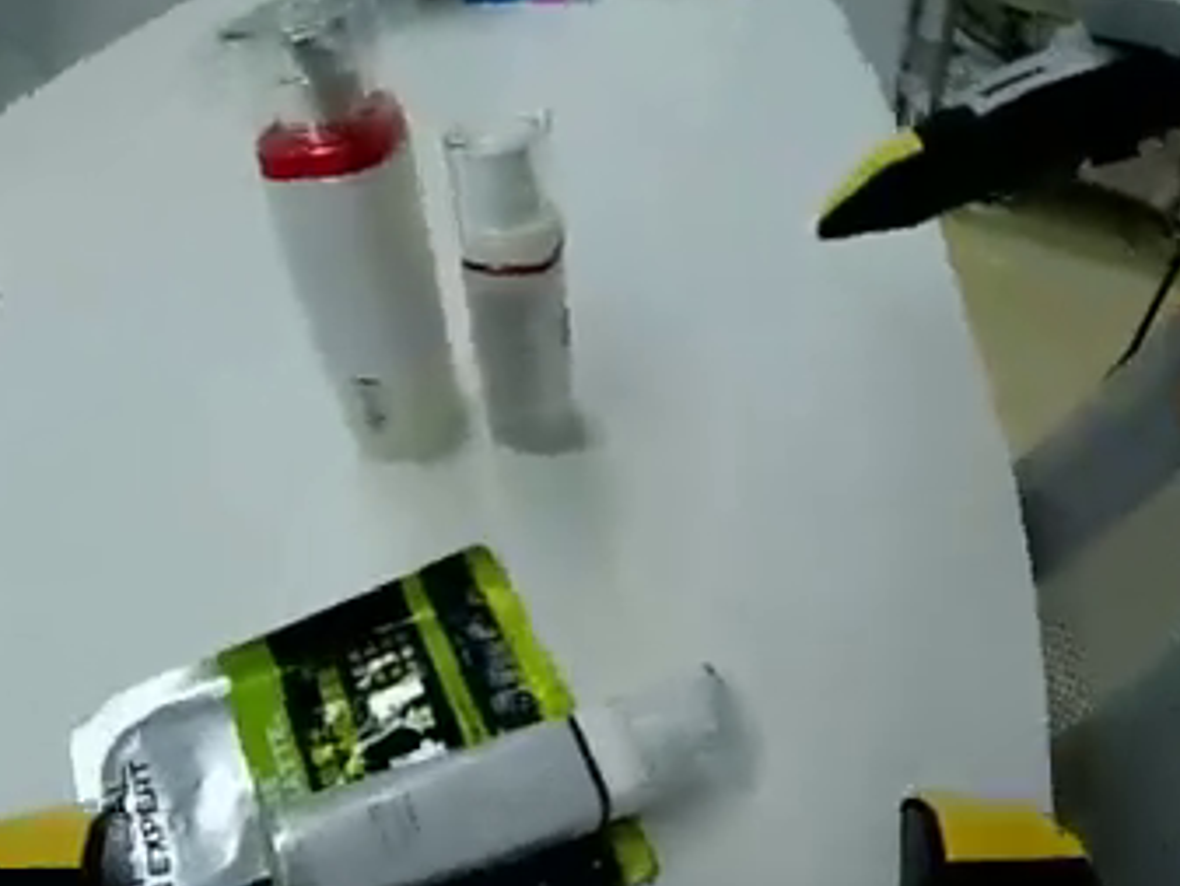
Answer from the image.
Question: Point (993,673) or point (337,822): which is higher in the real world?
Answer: It's point (337,822).

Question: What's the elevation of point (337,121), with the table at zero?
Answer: Its height is 131 millimeters.

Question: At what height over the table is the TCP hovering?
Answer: The drop is 76 millimeters.

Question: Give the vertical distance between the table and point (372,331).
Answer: It's 62 millimeters up.

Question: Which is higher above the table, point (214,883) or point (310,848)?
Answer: Point (310,848) is higher.

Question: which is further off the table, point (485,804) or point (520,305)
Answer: It's point (520,305).

